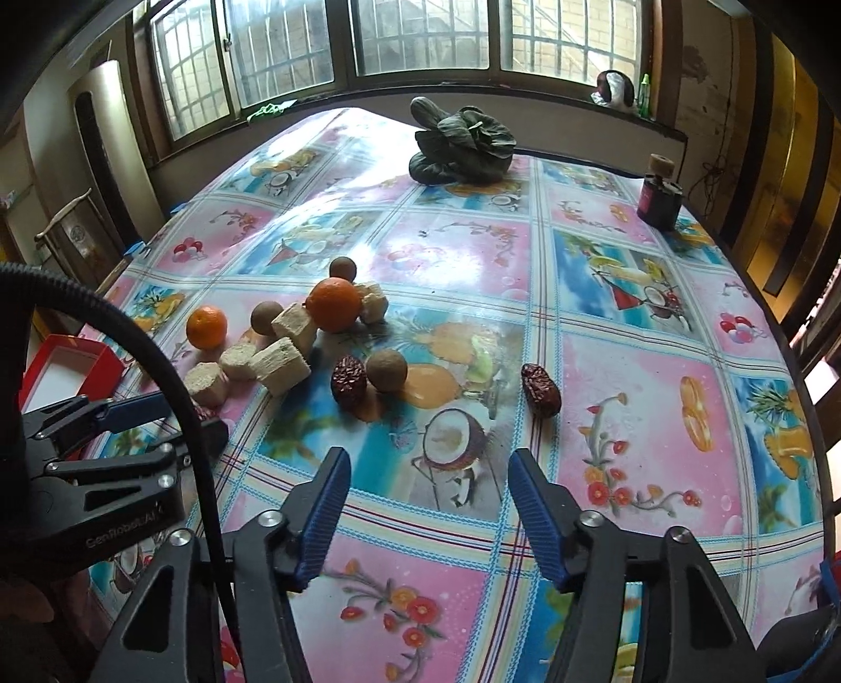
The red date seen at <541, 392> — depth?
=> 6 inches
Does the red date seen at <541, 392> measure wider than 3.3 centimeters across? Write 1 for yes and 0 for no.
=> 0
